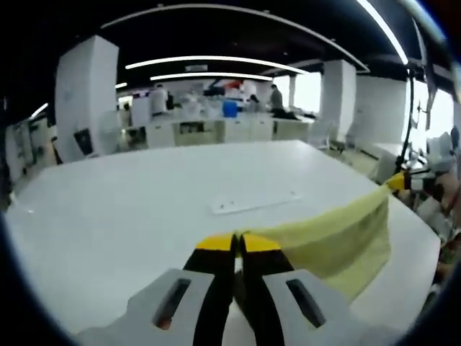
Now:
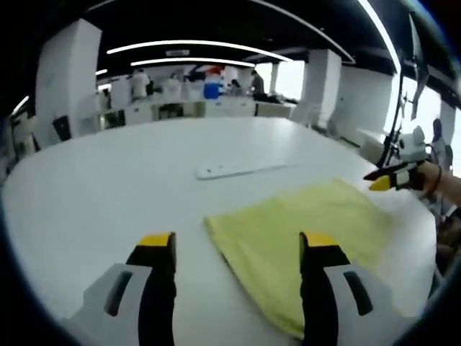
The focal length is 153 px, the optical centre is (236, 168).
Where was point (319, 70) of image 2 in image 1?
[335, 81]
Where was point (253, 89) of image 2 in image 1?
[271, 104]
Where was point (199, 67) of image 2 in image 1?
[218, 81]
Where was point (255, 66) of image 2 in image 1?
[273, 80]
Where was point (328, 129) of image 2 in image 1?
[346, 143]
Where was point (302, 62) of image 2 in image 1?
[318, 74]
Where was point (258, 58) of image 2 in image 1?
[275, 71]
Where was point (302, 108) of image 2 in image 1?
[320, 124]
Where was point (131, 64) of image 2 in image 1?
[150, 78]
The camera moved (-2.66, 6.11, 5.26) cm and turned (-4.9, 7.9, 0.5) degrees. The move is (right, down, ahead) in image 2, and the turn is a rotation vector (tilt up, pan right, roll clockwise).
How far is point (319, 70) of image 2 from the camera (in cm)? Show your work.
In image 1: (335, 81)
Lens distortion: too large to triangulate
Depth ~ 308.7 cm
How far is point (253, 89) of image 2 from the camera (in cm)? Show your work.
In image 1: (271, 104)
Lens distortion: too large to triangulate
Depth ~ 429.1 cm
